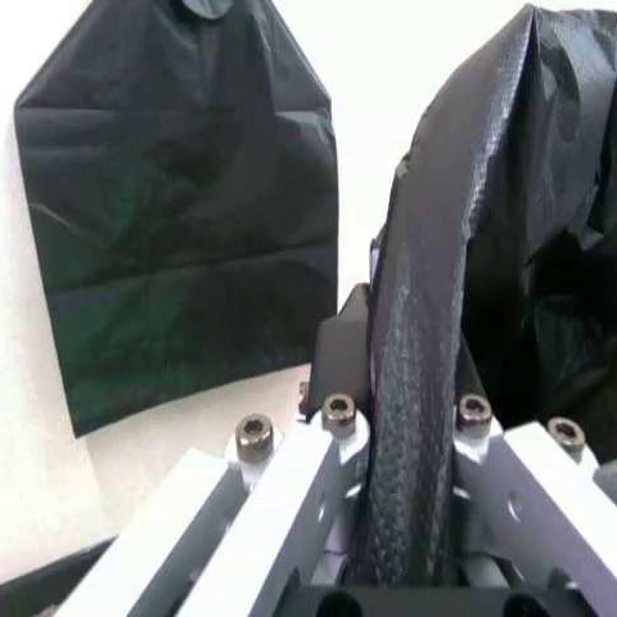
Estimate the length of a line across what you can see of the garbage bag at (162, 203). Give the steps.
Actual size ≈ 30.3 cm
Edges: (32, 227), (336, 173)
Apparent size = √((336 − 32)² + (227 − 173)²) = 309 px
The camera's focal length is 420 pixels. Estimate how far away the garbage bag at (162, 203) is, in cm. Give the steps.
Depth = focal length × actual size / apparent size = 420 × 30.3 / 309 = 41.2 cm
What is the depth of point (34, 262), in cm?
38.6
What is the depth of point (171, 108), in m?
0.39
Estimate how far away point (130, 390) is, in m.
0.44
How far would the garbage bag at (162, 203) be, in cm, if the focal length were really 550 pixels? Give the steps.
Depth = focal length × actual size / apparent size = 550 × 30.3 / 309 = 53.9 cm
